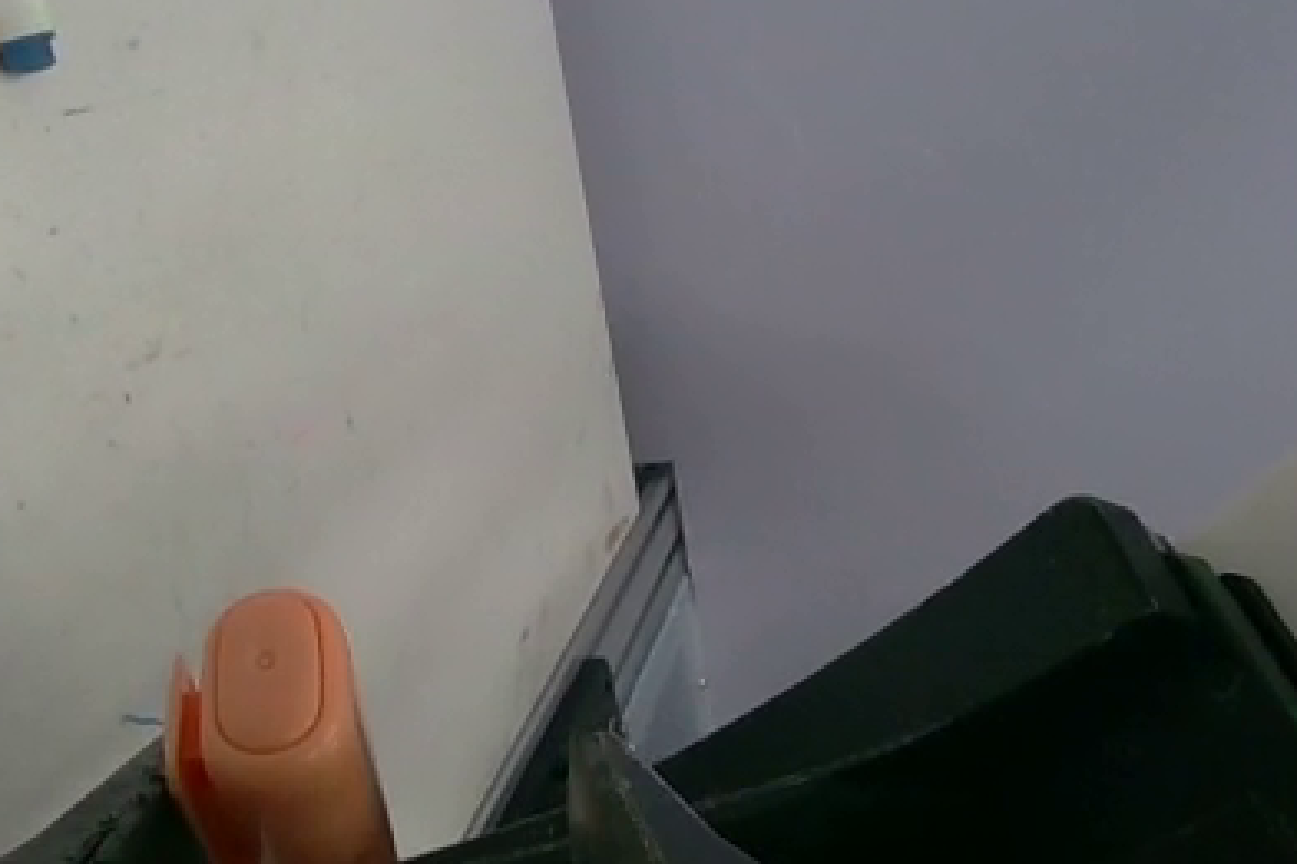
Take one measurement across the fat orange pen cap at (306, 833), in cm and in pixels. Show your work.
Physical size ≈ 1.7 cm
Endpoints: (210, 856), (384, 816)
Size in the image = √((384 - 210)² + (856 - 816)²) = 179 px
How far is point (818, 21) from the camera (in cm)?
63.9
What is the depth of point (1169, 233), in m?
0.63
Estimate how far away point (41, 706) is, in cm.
27.4
